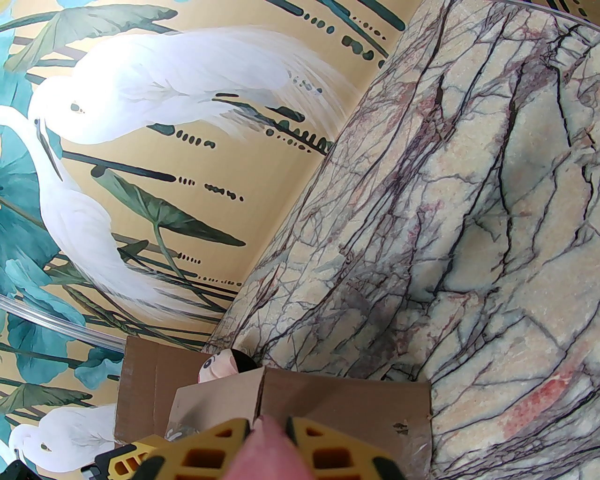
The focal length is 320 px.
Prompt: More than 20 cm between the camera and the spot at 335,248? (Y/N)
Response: Y

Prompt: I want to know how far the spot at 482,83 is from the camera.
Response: around 23.9 cm

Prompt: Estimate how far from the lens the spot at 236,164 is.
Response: around 56.8 cm

